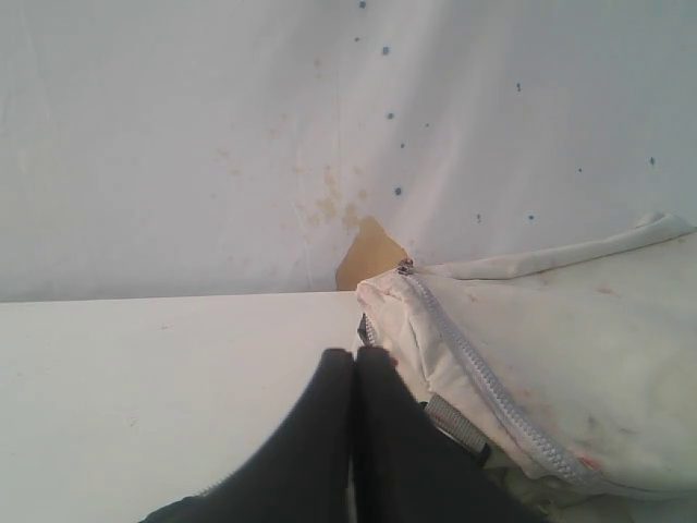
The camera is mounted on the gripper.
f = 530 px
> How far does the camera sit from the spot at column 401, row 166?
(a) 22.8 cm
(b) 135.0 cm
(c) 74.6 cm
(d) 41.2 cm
(c)
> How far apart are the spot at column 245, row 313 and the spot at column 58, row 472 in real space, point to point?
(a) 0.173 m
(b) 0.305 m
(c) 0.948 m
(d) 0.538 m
(b)
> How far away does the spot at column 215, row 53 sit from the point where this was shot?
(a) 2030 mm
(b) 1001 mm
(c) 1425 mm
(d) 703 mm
(d)
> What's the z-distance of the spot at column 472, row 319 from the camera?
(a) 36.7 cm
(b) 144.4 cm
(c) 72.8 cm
(a)
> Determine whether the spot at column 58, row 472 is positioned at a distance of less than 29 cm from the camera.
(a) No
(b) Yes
(a)
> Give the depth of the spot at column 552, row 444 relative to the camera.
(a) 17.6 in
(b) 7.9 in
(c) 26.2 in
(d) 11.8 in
(d)
